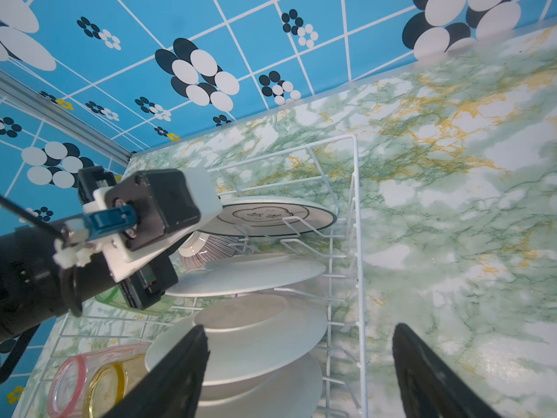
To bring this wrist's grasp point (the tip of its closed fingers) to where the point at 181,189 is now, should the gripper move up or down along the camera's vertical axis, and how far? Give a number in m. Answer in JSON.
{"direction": "up", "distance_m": 0.058}

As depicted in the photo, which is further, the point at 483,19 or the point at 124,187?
the point at 483,19

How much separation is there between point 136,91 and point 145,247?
0.622 m

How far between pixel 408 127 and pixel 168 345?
15.19 inches

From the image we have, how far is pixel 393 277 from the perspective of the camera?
273mm

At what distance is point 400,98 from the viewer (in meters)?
0.367

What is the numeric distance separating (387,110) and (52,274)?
43.1 centimetres

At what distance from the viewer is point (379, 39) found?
15.40 inches

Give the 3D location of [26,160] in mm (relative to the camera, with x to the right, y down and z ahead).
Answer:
(-653, -120, 672)

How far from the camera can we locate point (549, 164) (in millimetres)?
232

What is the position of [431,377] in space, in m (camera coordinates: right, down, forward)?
(0.043, 0.044, 0.062)

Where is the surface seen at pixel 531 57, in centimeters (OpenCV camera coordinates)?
(35.0, -19.8, 28.5)

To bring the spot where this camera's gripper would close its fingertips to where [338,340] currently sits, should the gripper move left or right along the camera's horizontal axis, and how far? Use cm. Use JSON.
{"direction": "right", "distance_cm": 6.6}

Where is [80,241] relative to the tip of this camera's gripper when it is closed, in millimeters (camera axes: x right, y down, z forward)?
(-90, -36, 11)

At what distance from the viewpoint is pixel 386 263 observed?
0.927 ft

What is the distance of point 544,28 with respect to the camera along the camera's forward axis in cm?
29.4

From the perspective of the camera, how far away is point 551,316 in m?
0.191

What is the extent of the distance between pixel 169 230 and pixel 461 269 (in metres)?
0.284

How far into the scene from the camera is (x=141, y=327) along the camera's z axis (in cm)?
46.9

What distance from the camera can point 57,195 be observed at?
0.720 m

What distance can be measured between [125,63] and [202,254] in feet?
1.514

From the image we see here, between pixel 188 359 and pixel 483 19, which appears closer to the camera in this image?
pixel 188 359

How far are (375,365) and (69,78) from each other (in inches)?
32.95

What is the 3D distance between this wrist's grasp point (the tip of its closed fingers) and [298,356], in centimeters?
11.4

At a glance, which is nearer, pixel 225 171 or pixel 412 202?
pixel 412 202

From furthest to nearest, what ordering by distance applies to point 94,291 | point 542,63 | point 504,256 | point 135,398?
1. point 542,63
2. point 504,256
3. point 94,291
4. point 135,398

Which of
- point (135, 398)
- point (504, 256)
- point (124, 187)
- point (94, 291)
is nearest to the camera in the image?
point (135, 398)
